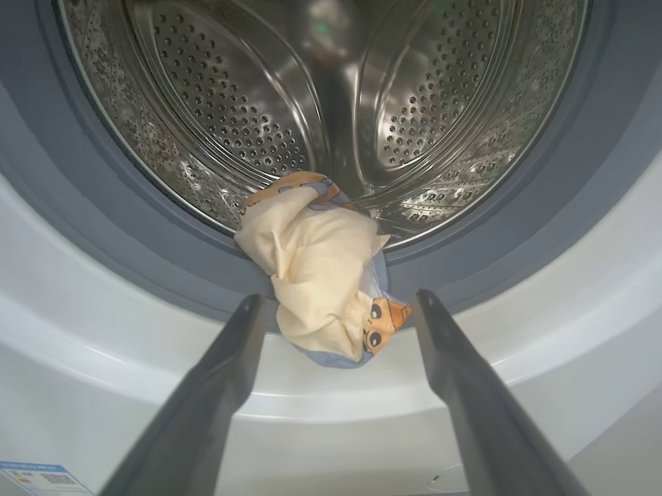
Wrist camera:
**Question:** Calculate the distance from the spot at pixel x=96, y=52 to the spot at pixel x=515, y=260. Give it in mm. No need to be exact.
**Answer:** 463mm.

**Question:** From the camera, how far is the spot at pixel x=515, y=260 (mm)? No need to be exact.
**Answer:** 201mm.

**Question:** Which is nearer to us in this shot, the steel drum at x=232, y=103 or the spot at pixel x=554, y=411?
**Answer:** The spot at pixel x=554, y=411.

**Question:** Estimate depth: the spot at pixel x=96, y=52. Give it in mm. No need to be exact.
**Answer:** 378mm.

**Question:** Depth-wise, the spot at pixel x=165, y=70 or the spot at pixel x=460, y=285: which comes first?
**Answer:** The spot at pixel x=460, y=285.

